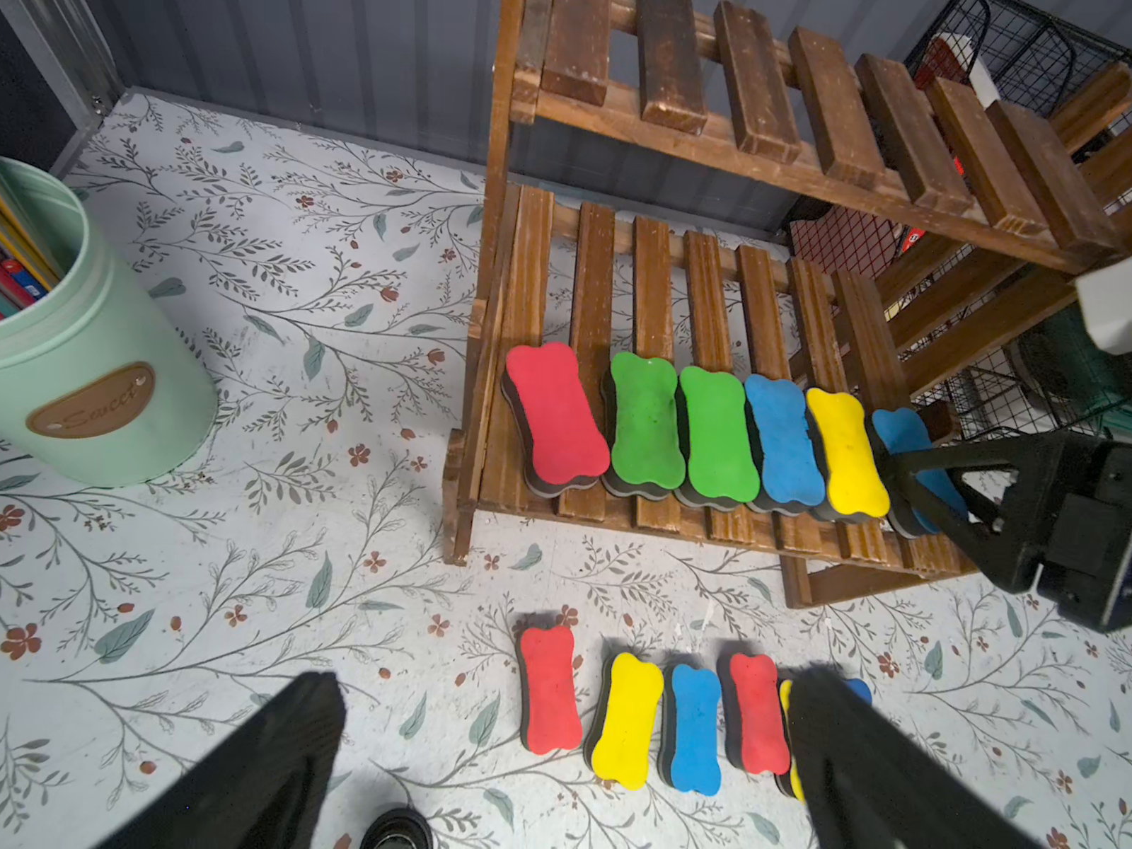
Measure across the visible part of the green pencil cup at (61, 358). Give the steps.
Physical size ≈ 10.9 cm
Opposite edges: (6, 440), (127, 264)
Size in pixels = √((127 - 6)² + (440 - 264)²) = 214 px
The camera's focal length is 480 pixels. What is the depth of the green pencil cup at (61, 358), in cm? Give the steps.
Depth = focal length · physical size / size in pixels = 480 · 10.9 / 214 = 24.4 cm
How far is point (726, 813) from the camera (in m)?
0.325
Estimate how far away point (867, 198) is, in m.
0.202
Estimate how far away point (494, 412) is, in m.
0.245
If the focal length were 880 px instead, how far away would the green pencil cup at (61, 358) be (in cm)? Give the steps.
Depth = focal length · physical size / size in pixels = 880 · 10.9 / 214 = 44.8 cm
